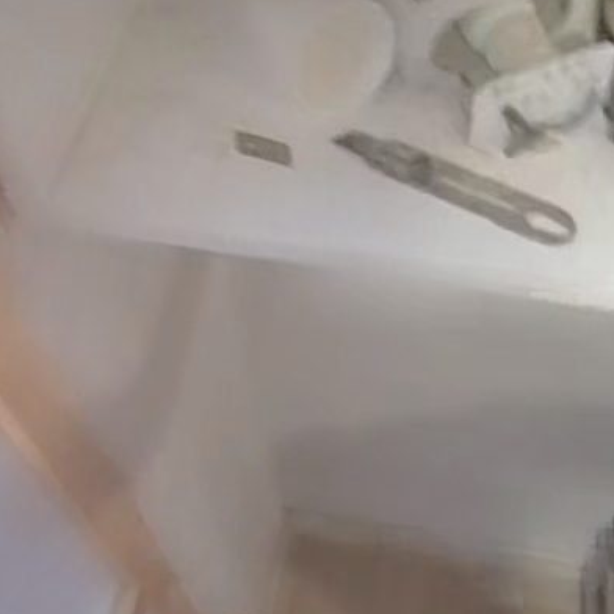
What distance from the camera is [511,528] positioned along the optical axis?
1.923 metres

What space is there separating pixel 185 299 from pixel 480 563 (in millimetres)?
1218

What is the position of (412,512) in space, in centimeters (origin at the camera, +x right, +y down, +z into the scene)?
(22.8, 44.4, 193.3)

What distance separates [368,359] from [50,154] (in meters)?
1.372

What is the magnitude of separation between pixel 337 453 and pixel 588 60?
144.4cm

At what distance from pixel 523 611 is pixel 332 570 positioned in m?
0.410

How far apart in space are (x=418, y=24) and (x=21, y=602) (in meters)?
0.744

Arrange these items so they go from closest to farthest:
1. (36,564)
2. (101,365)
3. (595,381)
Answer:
(101,365) → (36,564) → (595,381)

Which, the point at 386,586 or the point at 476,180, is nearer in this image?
the point at 476,180

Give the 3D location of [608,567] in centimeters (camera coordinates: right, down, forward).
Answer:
(56.7, 49.0, 169.5)

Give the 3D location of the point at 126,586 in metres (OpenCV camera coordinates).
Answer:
(-0.212, 0.326, 1.041)

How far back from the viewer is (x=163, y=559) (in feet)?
3.660

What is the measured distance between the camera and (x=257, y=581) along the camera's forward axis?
1801 millimetres

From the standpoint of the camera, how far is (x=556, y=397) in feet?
6.282

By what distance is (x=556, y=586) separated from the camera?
1892mm

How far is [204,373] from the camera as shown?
3.734 feet

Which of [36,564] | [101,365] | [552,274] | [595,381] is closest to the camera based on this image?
[552,274]

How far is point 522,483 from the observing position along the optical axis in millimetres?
1927

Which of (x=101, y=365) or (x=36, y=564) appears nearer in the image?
(x=101, y=365)

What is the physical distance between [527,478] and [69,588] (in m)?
1.184

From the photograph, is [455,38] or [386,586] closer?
[455,38]

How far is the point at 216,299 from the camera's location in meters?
1.088

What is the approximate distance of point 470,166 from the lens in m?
0.568
